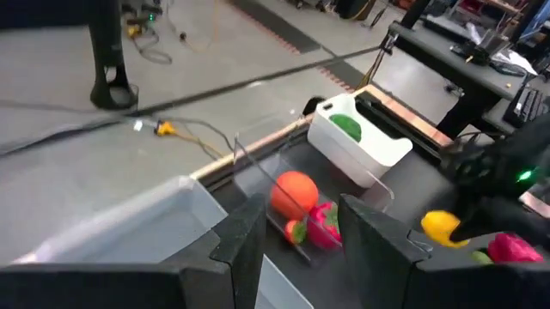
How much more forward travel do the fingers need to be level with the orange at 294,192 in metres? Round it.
Roughly 0.28 m.

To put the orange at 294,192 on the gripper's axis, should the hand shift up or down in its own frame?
Down.

